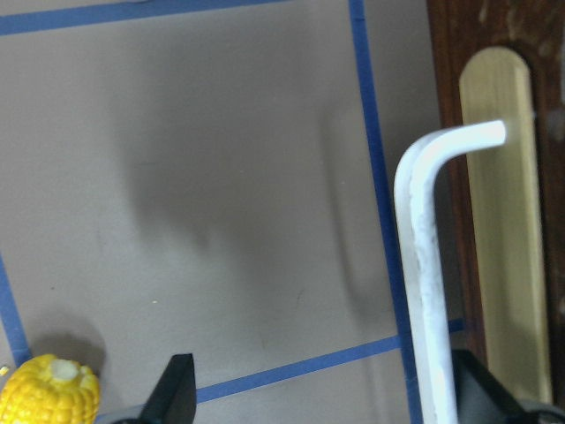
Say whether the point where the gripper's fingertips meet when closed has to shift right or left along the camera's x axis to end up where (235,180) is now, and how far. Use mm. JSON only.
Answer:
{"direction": "left", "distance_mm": 44}

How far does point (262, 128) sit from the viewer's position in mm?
256

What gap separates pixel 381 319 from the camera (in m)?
0.289

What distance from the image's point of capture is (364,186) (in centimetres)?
27.4

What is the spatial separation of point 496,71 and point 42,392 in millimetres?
246

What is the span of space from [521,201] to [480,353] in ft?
0.245

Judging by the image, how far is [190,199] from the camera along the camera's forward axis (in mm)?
253

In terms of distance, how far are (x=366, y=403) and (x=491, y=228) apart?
198 millimetres

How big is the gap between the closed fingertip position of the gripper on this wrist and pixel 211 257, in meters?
0.119

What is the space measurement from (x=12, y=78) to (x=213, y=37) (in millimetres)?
113

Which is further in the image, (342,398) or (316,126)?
(342,398)

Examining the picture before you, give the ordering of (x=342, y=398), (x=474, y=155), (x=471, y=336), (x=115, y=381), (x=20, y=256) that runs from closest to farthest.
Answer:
(x=474, y=155)
(x=471, y=336)
(x=20, y=256)
(x=115, y=381)
(x=342, y=398)

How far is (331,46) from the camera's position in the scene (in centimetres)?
25.8

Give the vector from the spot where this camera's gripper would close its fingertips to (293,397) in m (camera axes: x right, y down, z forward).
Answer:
(-0.006, 0.069, 0.123)

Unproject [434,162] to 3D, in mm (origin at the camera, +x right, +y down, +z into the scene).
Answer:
(46, -16, 126)

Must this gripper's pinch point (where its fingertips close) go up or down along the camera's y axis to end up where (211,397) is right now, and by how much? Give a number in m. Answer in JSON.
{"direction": "down", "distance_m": 0.065}

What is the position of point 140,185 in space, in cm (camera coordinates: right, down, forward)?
(-8.6, -1.7, 24.6)

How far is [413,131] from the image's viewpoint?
0.907ft

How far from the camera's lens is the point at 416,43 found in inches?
10.59

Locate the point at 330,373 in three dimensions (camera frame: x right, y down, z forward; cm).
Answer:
(3.2, 11.2, 28.7)

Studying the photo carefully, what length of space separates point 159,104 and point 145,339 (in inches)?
5.72

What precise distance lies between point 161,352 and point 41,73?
17.9cm

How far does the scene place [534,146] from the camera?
12.6cm

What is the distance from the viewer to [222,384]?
272 millimetres

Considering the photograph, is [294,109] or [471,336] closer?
[471,336]

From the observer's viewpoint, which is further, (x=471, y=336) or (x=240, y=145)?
(x=240, y=145)

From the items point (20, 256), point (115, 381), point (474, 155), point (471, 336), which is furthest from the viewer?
point (115, 381)
